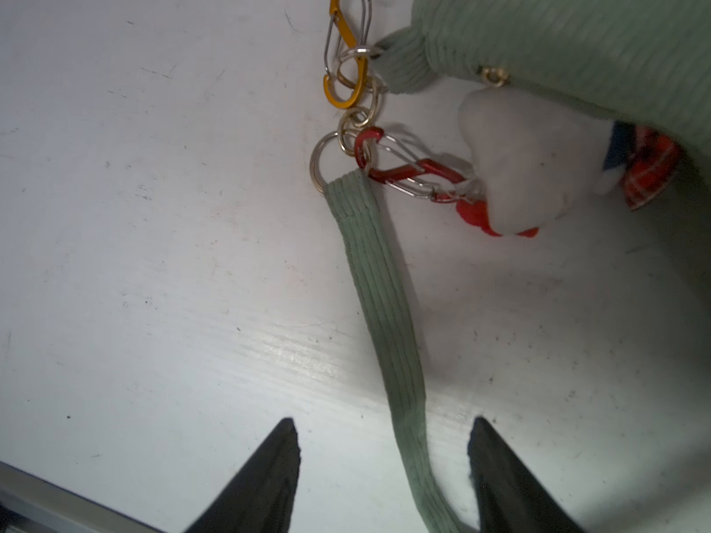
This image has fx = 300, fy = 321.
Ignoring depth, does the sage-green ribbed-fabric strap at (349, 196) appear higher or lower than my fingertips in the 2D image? Higher.
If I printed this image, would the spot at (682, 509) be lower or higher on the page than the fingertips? Lower.
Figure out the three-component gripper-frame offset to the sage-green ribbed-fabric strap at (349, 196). 0.6in left; 2.1in up; 2.8in forward.
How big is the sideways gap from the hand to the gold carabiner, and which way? 0.8in left.
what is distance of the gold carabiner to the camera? 5.2in.
